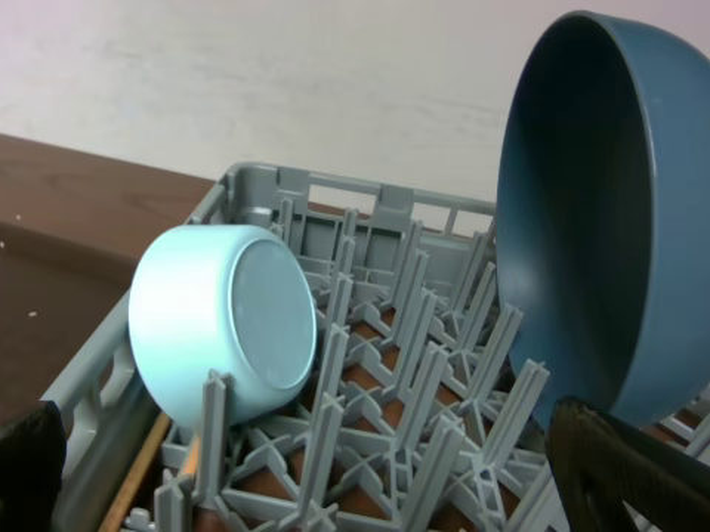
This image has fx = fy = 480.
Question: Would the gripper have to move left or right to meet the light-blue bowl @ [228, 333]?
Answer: Left

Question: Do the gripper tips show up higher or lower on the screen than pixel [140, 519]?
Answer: Higher

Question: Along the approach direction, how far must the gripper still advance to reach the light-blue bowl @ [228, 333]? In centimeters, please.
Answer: Roughly 11.7 centimeters

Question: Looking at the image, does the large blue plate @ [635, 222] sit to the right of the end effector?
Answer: Yes

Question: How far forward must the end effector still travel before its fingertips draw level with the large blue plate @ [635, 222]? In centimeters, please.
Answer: Roughly 16.8 centimeters

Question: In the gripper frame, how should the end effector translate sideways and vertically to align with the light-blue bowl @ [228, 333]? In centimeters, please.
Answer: Left by 3.5 centimeters, down by 5.1 centimeters

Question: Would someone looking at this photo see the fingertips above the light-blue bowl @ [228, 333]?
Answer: No

